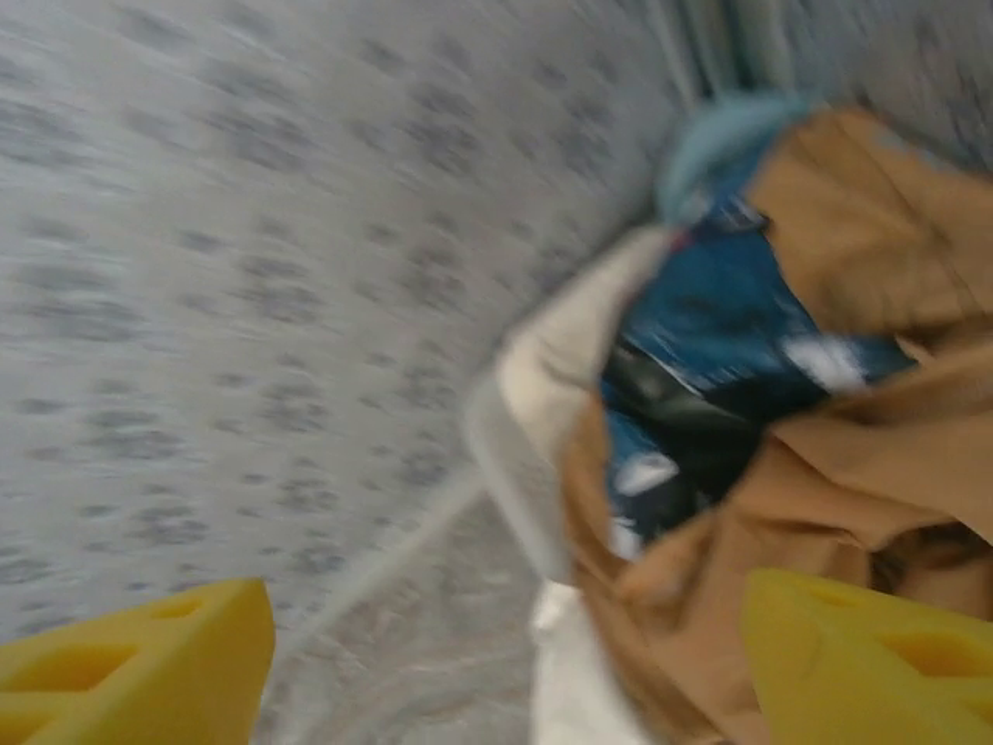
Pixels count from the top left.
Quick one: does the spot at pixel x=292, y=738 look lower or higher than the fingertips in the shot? Lower
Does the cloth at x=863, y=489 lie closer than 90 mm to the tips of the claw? No
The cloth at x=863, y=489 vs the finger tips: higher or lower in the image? Higher
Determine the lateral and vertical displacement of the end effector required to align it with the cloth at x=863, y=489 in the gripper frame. Right 114 mm, down 41 mm
